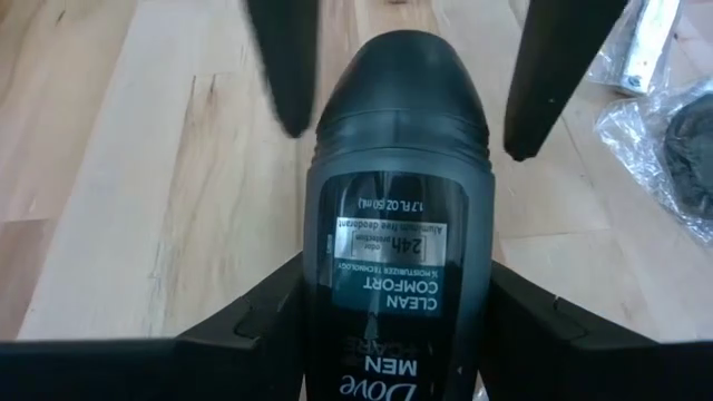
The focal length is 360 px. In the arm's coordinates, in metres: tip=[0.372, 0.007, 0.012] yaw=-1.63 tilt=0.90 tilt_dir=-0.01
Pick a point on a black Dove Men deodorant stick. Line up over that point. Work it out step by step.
Black Dove Men deodorant stick: at (400, 212)
Spot straight below the gripper: (392, 266)
Gap right in the image ≈ 0.002 m
Gap up in the image ≈ -0.004 m
Image right, in the arm's axes = (cos(yaw), sin(yaw)) = (cos(-1.63), sin(-1.63)) = (-0.059, -0.998)
Image up, in the arm's axes = (-sin(yaw), cos(yaw)) = (0.998, -0.059)
Move = gap right * image right + gap up * image up = 0.002 * (-0.059, -0.998) + (-0.004) * (0.998, -0.059) = (-0.004, -0.002) m
New position = tip + move = (0.372, 0.007) + (-0.004, -0.002) = (0.368, 0.005) m
Length of the move = sqrt((-0.004)^2 + (-0.002)^2) = 0.004 m
Lined up before moving (within 0.02 m)? 0.004 < 0.02, so yes
